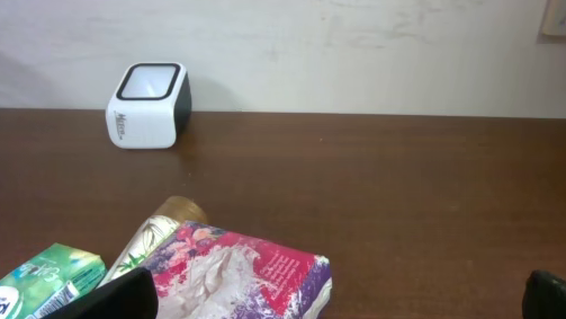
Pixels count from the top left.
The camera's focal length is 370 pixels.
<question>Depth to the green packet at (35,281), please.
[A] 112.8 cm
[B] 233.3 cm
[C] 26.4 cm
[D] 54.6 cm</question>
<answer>C</answer>
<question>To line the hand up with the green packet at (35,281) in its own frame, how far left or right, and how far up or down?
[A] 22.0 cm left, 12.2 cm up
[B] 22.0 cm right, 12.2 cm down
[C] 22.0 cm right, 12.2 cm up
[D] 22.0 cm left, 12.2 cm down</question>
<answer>D</answer>
